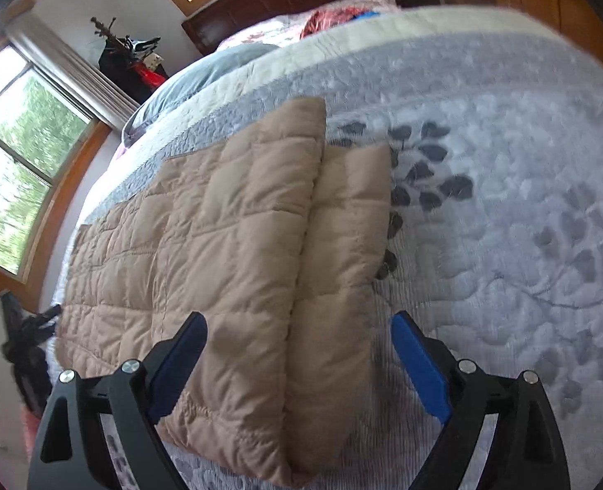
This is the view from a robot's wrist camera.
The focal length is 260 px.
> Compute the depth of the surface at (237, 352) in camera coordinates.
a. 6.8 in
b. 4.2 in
b
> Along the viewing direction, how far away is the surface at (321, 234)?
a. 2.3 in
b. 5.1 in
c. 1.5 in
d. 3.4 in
b
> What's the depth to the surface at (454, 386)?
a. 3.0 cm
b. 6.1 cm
b
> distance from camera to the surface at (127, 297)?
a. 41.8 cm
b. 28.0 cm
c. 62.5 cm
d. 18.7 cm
d
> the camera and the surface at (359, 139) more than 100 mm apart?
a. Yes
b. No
a
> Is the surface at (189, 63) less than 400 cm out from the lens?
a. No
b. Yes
b
